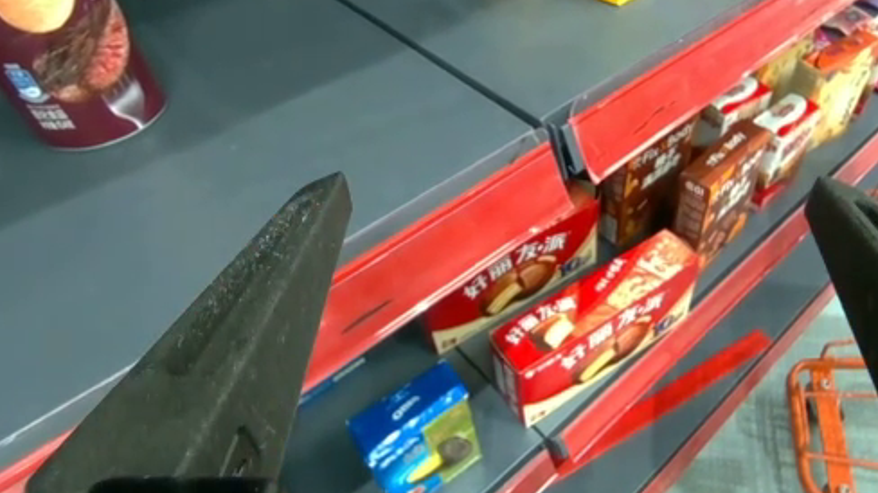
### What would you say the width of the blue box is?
It's about 9.1 cm across.

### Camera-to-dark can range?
Estimated at 26.2 cm.

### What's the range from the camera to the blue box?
Roughly 48.6 cm.

